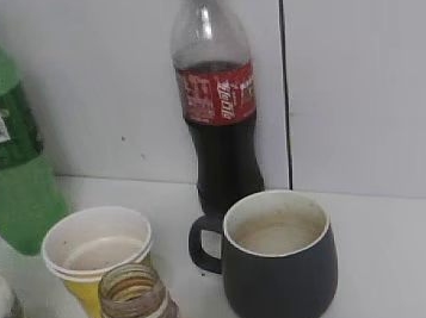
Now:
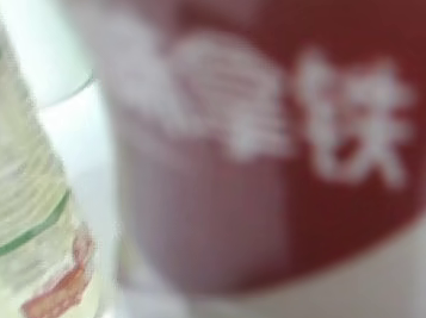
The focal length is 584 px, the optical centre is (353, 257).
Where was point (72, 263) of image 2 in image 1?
out of view
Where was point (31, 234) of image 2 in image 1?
out of view
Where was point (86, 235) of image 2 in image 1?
out of view
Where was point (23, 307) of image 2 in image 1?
out of view
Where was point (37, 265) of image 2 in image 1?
out of view
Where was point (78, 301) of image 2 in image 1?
out of view
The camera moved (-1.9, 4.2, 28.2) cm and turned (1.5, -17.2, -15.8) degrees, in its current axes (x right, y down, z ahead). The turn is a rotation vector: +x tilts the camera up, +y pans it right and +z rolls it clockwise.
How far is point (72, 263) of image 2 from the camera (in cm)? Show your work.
Same point in image 1: out of view, so can't triangulate
Depth ~ 15.2 cm
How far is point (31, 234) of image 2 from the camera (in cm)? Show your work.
Same point in image 1: out of view, so can't triangulate
Depth ~ 13.7 cm
